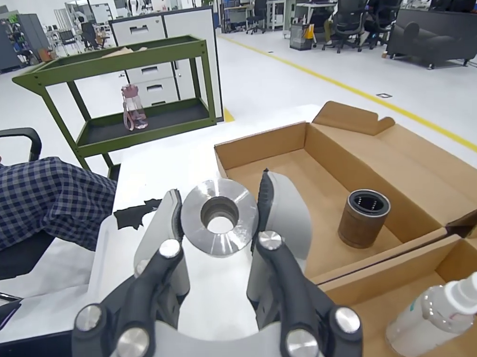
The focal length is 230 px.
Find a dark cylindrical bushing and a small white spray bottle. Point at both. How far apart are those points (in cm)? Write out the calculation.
Dark cylindrical bushing: pixel (362, 219), depth ≈ 28.4 cm
Small white spray bottle: pixel (438, 315), depth ≈ 16.3 cm
Difference across the image ≈ 6.2 cm
Depth difference = 28.4 - 16.3 = 12.1 cm
Distance = √(difference across the image² + depth difference²) = √(6.2² + 12.1²) = 13.6 cm
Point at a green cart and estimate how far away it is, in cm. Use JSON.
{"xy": [122, 62], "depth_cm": 79.8}
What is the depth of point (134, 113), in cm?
116.8
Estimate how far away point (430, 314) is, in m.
0.170
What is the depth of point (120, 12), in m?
4.762
